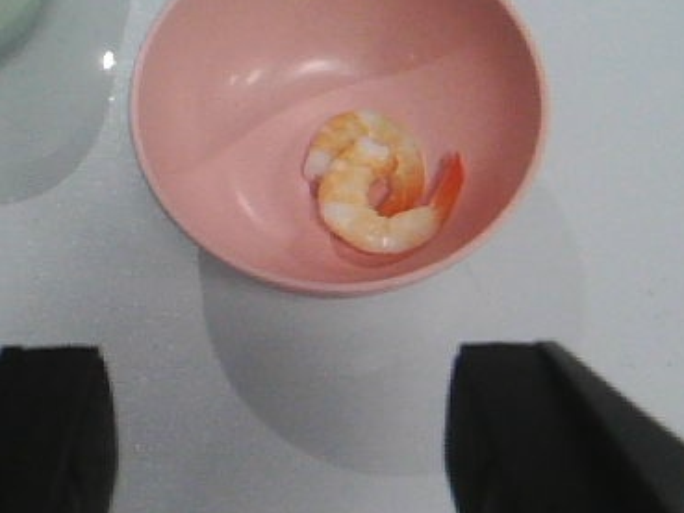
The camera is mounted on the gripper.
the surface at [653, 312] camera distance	33.9 cm
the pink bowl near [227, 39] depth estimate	33.0 cm
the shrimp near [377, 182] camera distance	33.5 cm
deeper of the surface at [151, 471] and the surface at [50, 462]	the surface at [151, 471]
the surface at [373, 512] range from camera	31.2 cm
